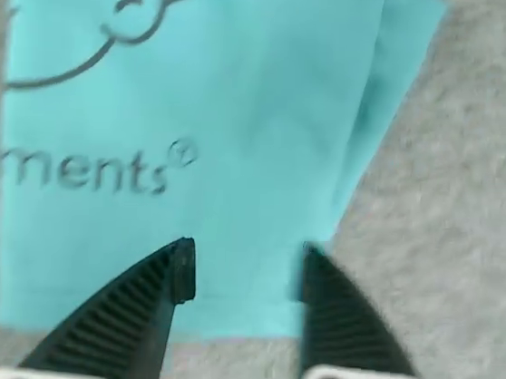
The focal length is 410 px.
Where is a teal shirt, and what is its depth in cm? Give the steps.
Pixel: (179, 128)
Endpoints: (0, 141), (372, 158)
Size in the image = sqrt((372 - 0)^2 + (158 - 141)^2) = 372 px
Actual size ≈ 16.9 cm
Depth = focal length * actual size / size in the image = 410 * 16.9 / 372 = 18.6 cm
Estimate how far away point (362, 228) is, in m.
0.21
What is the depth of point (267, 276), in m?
0.21
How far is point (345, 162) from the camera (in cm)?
19.8
